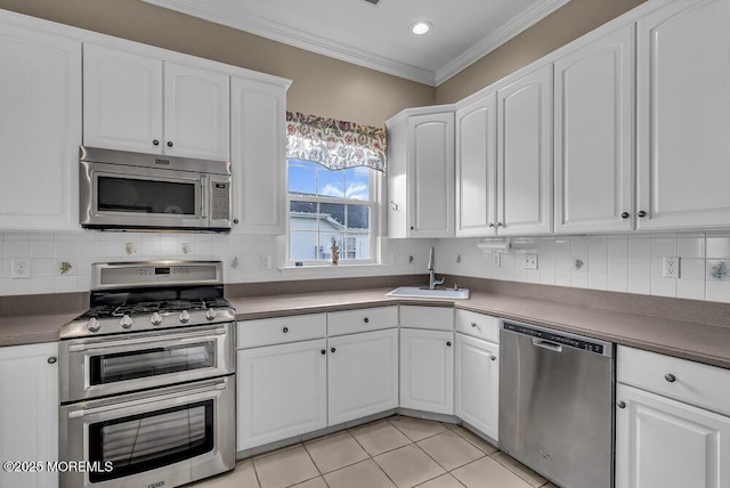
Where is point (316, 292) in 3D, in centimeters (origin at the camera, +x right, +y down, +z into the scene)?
(-39, 39, 284)

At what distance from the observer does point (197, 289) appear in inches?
93.5

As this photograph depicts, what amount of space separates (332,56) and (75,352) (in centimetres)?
268

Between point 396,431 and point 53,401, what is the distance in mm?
1886

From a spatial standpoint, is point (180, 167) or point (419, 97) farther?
point (419, 97)

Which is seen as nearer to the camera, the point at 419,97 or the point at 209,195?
the point at 209,195

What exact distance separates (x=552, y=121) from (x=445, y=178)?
91 centimetres

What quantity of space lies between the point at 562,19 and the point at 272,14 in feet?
6.61

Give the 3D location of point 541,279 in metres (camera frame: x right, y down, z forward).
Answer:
(1.24, 0.25, 2.49)

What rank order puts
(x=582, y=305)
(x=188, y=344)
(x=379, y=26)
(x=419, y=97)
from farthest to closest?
(x=419, y=97) → (x=379, y=26) → (x=582, y=305) → (x=188, y=344)

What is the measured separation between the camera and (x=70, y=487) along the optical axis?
5.39ft

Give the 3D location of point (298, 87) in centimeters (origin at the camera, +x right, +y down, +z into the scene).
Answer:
(-53, -124, 280)

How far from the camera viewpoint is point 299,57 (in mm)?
2828

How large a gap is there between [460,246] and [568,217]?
1.24 metres

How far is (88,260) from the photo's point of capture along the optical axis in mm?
2145

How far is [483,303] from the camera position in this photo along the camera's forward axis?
91.8 inches

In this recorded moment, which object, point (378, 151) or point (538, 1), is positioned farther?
point (378, 151)

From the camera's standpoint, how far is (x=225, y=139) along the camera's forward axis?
225cm

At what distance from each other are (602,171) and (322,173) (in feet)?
6.57

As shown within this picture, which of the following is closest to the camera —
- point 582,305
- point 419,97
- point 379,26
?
point 582,305

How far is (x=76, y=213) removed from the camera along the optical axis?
6.17ft

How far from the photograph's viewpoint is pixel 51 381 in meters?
1.60

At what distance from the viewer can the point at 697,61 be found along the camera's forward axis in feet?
4.84
